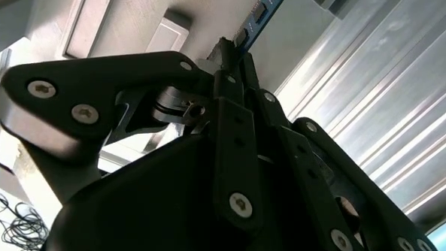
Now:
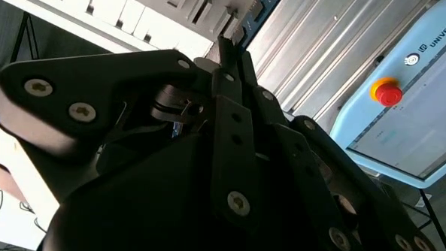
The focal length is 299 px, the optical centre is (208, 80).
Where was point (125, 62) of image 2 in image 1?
on the gripper
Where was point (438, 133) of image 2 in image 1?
out of view
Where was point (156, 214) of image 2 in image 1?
on the gripper
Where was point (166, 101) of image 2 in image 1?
moved
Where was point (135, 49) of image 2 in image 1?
hidden
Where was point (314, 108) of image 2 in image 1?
hidden
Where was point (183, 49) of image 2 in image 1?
hidden
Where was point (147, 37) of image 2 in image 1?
hidden
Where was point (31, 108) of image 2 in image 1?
on the gripper
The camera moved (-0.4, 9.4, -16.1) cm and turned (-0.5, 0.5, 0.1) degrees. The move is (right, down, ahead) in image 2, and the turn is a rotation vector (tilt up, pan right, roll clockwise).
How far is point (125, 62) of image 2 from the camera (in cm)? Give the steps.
Match in image 1: it moves with the camera, so can't triangulate
Depth ≈ 10.1 cm
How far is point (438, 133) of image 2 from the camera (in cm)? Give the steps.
Match in image 1: out of view, so can't triangulate
Depth ≈ 43.8 cm
